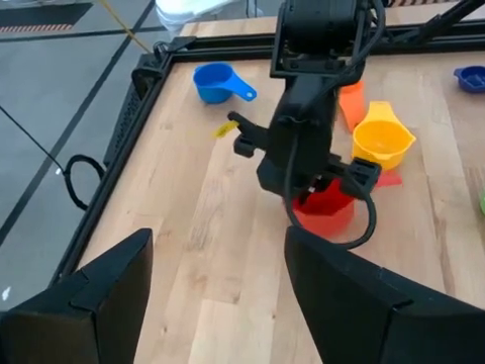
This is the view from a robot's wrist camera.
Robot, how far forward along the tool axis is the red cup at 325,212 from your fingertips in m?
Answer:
0.290 m
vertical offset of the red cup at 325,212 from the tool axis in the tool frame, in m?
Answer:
Down by 0.123 m
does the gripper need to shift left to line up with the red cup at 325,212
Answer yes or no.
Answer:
No
